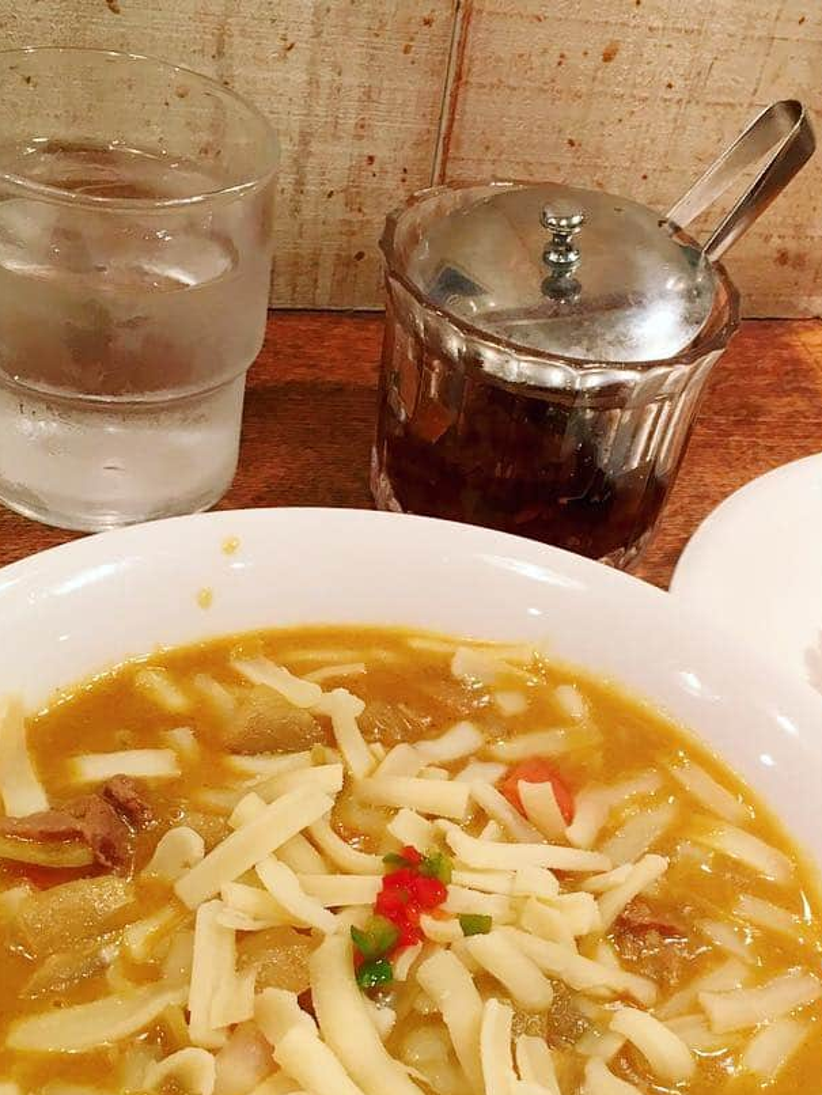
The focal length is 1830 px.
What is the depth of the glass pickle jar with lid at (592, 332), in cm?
45.8
